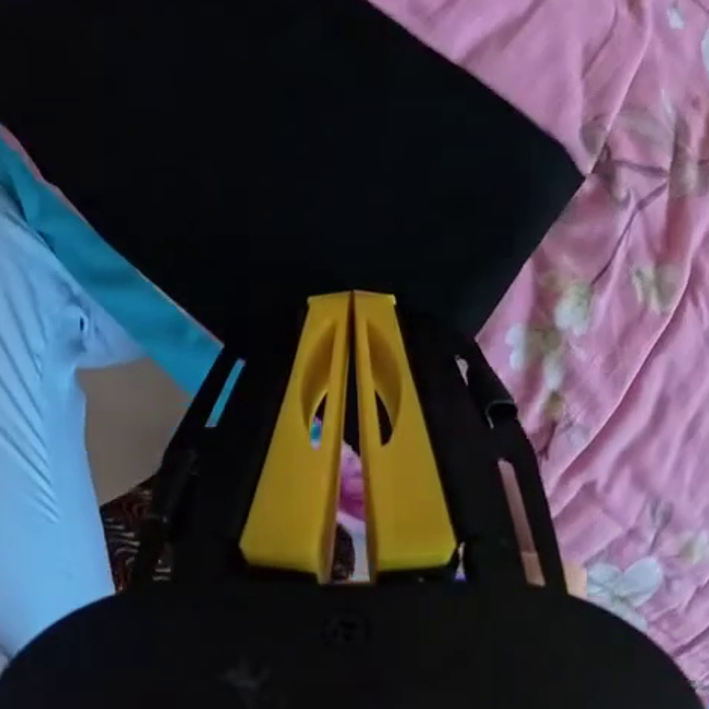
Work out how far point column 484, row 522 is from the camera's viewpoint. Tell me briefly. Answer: Around 2.6 in.
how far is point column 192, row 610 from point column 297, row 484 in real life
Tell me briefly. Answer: Roughly 1.1 in.
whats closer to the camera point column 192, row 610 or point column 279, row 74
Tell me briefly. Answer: Point column 192, row 610 is nearer the lens.
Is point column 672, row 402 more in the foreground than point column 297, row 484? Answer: no
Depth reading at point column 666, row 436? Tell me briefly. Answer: 9.0 in or so.
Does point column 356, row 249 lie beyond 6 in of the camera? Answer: yes
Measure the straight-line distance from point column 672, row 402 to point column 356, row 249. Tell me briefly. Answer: About 8.7 in apart.
